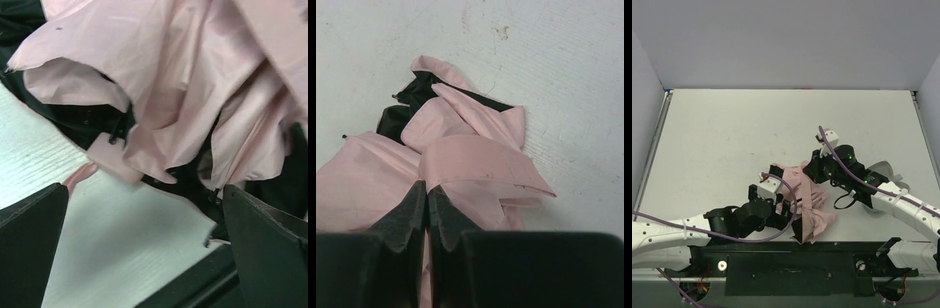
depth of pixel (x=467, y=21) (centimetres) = 30.7
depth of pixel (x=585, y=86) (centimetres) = 27.1
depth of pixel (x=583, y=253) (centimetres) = 3.4
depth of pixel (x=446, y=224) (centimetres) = 8.7
